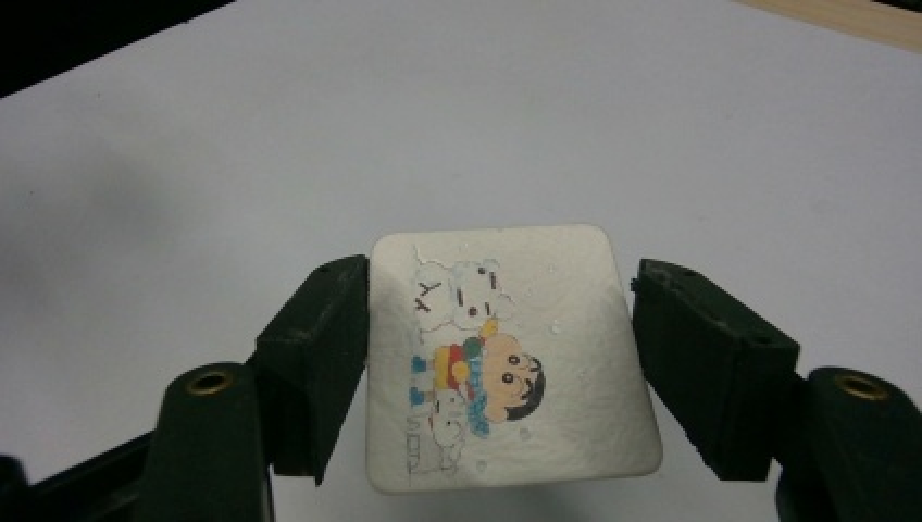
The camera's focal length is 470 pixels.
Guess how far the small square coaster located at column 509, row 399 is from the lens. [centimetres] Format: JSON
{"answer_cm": 8.4}
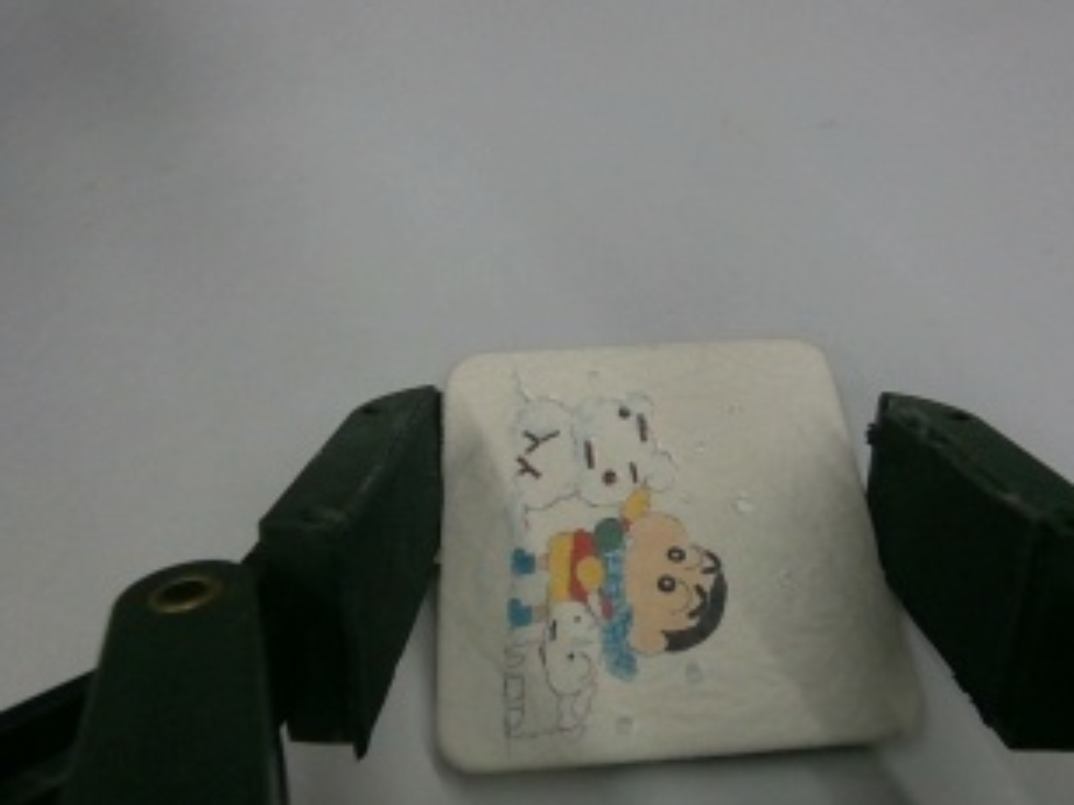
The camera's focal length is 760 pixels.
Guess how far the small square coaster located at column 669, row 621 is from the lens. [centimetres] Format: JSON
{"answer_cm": 9.4}
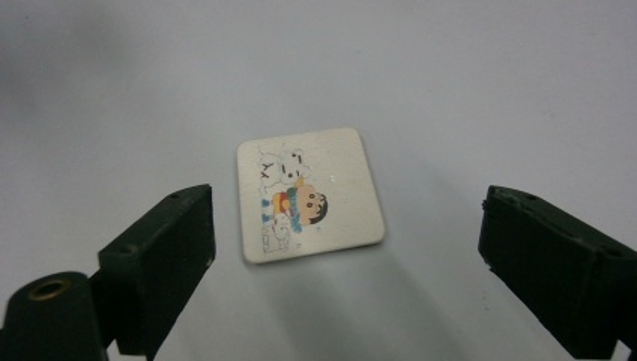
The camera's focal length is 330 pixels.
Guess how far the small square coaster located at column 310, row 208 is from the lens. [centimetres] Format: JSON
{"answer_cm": 13.5}
